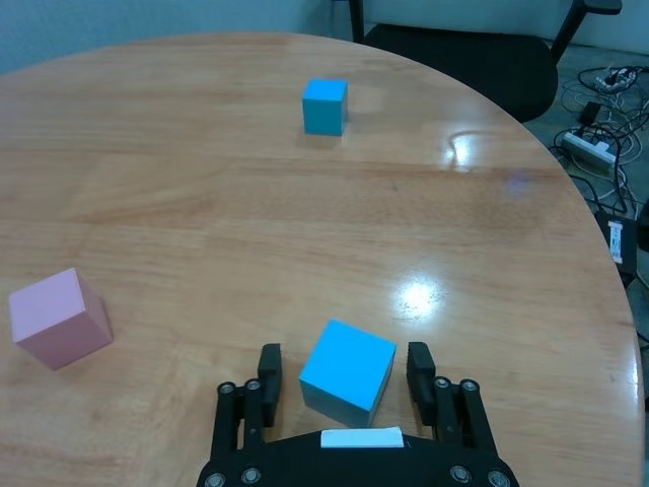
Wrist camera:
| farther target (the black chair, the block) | the black chair |
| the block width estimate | 1.2 inches |
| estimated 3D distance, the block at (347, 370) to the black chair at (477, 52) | 45.7 inches |
